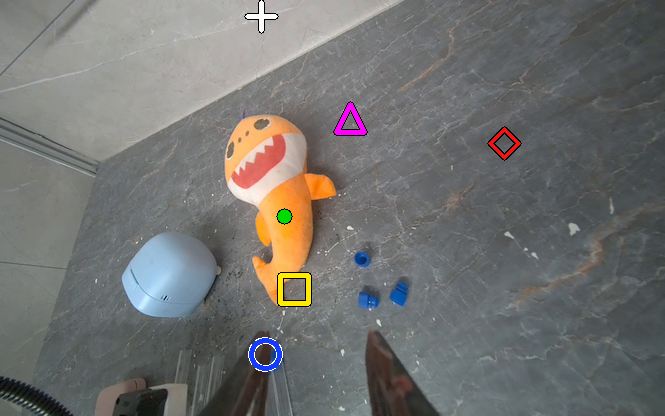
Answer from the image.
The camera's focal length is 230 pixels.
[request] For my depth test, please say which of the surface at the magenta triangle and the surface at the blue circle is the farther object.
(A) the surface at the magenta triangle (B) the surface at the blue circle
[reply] A
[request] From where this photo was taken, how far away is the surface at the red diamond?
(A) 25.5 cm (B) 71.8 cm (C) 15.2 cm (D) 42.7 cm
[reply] A
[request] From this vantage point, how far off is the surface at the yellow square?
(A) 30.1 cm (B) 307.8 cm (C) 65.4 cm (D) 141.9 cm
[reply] A
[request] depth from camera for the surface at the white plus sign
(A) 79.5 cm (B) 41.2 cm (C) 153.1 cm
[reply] B
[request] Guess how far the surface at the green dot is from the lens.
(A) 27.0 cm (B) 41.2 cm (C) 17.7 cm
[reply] A
